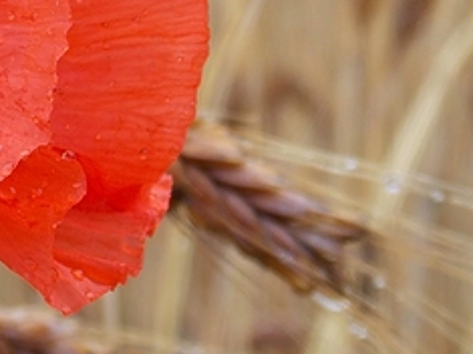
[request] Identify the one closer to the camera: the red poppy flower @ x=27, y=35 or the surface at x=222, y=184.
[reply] the red poppy flower @ x=27, y=35
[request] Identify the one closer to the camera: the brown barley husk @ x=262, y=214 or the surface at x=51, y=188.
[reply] the surface at x=51, y=188
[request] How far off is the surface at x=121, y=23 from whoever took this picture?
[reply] 0.220 metres
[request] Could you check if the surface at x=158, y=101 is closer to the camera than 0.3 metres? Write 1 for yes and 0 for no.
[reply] 1
